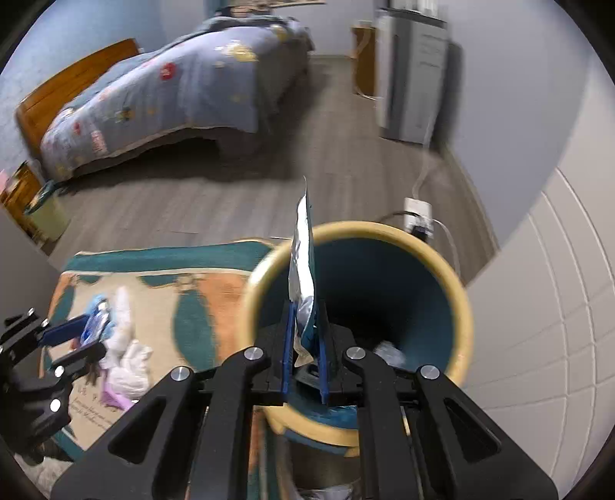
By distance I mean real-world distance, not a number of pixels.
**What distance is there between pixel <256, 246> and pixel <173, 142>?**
Approximately 81 cm

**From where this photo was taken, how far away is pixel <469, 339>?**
Approximately 20 cm

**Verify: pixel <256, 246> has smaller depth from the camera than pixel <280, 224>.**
Yes

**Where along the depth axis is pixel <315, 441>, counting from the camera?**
Approximately 16 cm

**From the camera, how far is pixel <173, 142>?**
Approximately 80 cm

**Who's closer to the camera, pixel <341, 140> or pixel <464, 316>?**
Pixel <464, 316>

